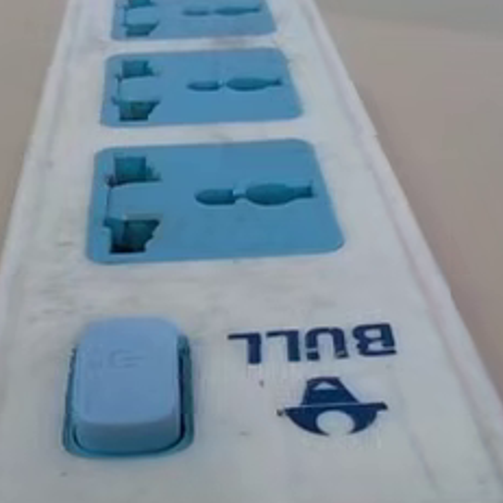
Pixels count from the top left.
Q1. If a push sent the power strip sliding away from the blue-grey switch, which direction would it head from the camera's viewpoint, left or right?
A1. right

Q2. Which of the blue-grey switch or the power strip would be the wrong answer to 'which is smaller in real life?'
A2. the power strip

Q3. Would 'it's to the left of the power strip' be a correct hint for locating the blue-grey switch in this photo?
A3. yes

Q4. Which word should not go in the gap of 'in real life, the power strip is ___ than the blue-grey switch', smaller or bigger?
A4. smaller

